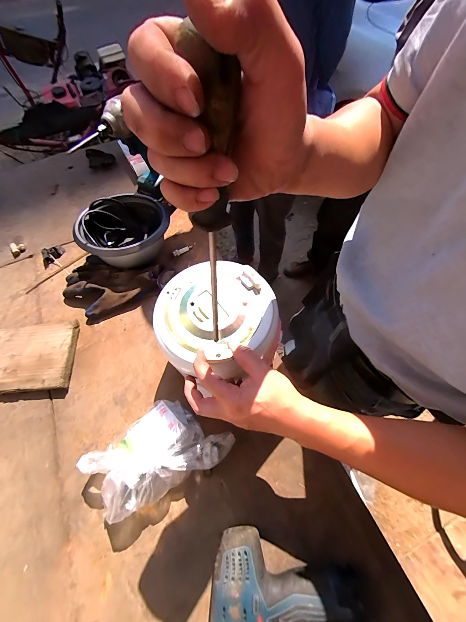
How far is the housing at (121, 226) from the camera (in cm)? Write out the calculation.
Opposite edges: (72, 228), (168, 228)
Physical span ≈ 21.9 cm
Span in the image = 168 - 72 = 96 px
Focal length ≈ 260 px
Distance = focal length × physical span / span in the image = 260 × 21.9 / 96 = 59.3 cm
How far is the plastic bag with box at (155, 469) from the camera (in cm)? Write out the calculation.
Opposite edges: (104, 514), (233, 435)
Physical span ≈ 23.1 cm
Span in the image = √((233 - 104)² + (514 - 435)²) = 151 px
Distance = focal length × physical span / span in the image = 260 × 23.1 / 151 = 39.8 cm
